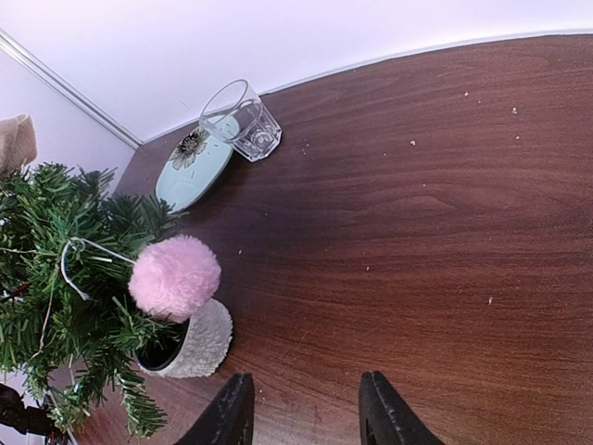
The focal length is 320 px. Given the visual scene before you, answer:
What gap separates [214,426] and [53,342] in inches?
6.55

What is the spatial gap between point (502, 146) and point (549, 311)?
15.1cm

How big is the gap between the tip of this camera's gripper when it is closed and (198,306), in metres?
0.10

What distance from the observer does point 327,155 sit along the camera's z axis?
355 mm

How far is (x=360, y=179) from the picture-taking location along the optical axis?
31.2 centimetres

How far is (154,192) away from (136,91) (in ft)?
0.89

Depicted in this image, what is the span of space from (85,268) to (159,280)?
2.30 inches

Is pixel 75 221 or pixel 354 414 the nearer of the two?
pixel 75 221

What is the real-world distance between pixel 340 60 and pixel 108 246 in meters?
0.42

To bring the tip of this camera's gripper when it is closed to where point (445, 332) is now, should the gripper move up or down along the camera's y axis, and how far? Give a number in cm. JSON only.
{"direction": "down", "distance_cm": 2.6}

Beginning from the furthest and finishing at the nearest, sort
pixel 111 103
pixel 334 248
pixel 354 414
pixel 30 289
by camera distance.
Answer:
pixel 111 103 → pixel 334 248 → pixel 354 414 → pixel 30 289

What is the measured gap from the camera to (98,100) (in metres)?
0.69

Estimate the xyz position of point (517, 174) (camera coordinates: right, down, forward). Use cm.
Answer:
(18.3, -3.9, 22.1)

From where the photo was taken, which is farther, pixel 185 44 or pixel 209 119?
pixel 185 44

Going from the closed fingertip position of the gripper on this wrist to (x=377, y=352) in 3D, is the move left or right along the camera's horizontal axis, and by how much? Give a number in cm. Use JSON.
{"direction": "right", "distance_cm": 5.7}

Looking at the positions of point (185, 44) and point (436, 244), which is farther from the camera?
point (185, 44)

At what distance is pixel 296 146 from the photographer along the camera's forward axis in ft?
1.30

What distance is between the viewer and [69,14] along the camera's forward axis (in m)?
0.42

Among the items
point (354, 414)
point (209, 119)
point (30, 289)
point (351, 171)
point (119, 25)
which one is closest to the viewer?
point (30, 289)

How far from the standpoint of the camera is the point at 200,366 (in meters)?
0.27

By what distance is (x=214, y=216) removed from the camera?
421 millimetres

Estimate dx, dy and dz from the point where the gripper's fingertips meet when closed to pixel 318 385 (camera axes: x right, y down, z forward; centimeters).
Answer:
(1.2, 8.0, 14.2)

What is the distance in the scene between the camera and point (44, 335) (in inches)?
5.64

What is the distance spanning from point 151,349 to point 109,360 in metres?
0.07

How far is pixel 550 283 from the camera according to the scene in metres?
0.17

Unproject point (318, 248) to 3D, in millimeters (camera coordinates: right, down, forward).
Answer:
(17, 27, 301)

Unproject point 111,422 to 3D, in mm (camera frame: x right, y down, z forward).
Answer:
(-284, 302, 343)
